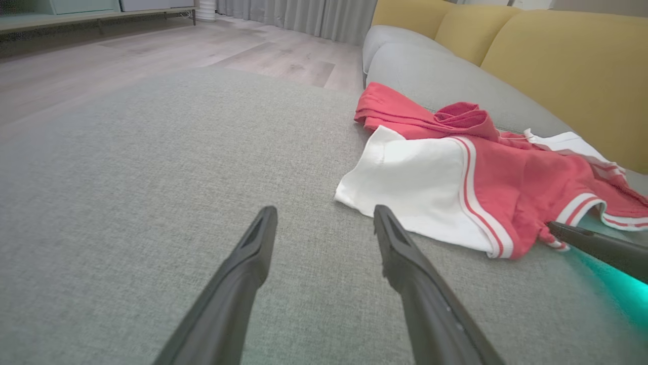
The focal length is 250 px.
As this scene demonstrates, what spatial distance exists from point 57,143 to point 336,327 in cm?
26.8

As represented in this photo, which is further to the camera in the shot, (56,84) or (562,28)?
(56,84)

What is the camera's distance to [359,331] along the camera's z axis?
0.438 feet

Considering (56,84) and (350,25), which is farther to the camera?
(350,25)

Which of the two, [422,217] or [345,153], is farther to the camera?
[345,153]

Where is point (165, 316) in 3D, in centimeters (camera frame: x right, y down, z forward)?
(-8.1, 6.3, 12.4)

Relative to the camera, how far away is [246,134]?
24.5 cm

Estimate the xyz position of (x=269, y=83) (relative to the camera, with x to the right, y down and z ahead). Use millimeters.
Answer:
(-84, -169, 381)

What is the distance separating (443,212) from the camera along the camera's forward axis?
192mm

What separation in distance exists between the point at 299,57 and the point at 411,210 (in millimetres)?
2278

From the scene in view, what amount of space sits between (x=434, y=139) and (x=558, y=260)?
5.39 inches

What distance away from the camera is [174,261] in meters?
0.143

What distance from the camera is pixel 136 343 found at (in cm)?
11.4

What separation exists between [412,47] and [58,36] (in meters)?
2.164

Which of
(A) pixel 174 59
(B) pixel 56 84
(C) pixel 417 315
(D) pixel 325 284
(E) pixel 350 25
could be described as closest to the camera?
(C) pixel 417 315

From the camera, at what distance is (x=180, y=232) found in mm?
155

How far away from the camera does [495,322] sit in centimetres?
14.8

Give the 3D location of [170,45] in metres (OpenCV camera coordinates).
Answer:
(-1.074, -1.037, 1.697)

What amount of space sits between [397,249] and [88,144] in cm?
26.1

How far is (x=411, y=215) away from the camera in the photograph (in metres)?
0.191

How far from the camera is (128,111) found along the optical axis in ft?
0.829

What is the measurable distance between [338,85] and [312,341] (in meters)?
1.783

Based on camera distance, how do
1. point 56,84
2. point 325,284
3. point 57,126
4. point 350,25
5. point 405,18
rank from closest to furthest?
1. point 325,284
2. point 57,126
3. point 56,84
4. point 405,18
5. point 350,25
